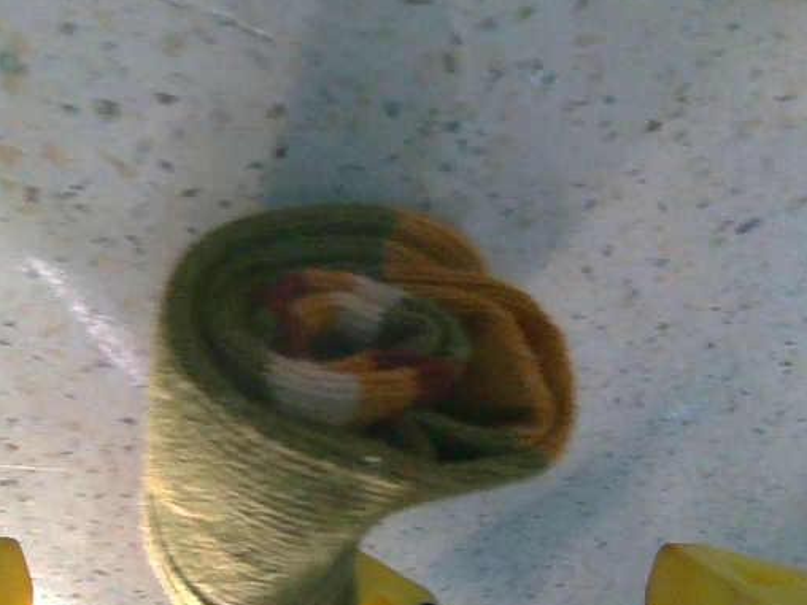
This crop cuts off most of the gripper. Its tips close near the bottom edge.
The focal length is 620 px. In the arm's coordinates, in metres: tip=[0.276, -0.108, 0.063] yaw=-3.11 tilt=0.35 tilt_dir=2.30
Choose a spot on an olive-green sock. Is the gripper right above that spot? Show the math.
Olive-green sock: pixel (359, 381)
Where the gripper would land: (332, 561)
Gap right in the picture ≈ 0.007 m
Gap up in the picture ≈ 0.028 m
Picture right, in the arm's axes = (cos(yaw), sin(yaw)) = (cos(-3.11), sin(-3.11)) = (-1.000, -0.032)
Picture up, in the arm's axes = (-sin(yaw), cos(yaw)) = (0.032, -1.000)
Move = gap right × picture right + gap up × picture up = 0.007 × (-1.000, -0.032) + 0.028 × (0.032, -1.000) = (-0.006, -0.028) m
Target = tip + move = (0.276, -0.108) + (-0.006, -0.028) = (0.270, -0.136) m
Distance to move = √((-0.006)² + (-0.028)²) = 0.029 m
Lined up (within 0.02 m)? 0.029 ≥ 0.02, so no
